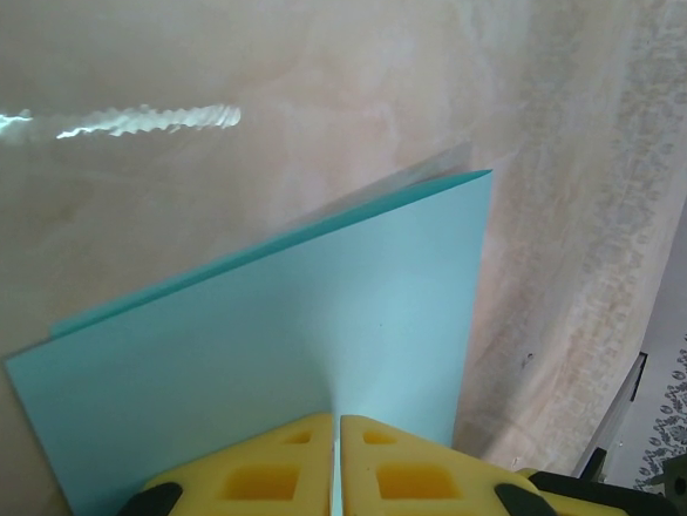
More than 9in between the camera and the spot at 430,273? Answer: No.
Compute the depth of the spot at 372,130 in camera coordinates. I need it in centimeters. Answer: 8.2
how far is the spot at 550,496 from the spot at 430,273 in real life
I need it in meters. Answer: 0.072
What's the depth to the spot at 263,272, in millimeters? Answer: 70
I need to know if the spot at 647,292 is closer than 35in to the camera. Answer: Yes.
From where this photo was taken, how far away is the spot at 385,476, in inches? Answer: 2.8
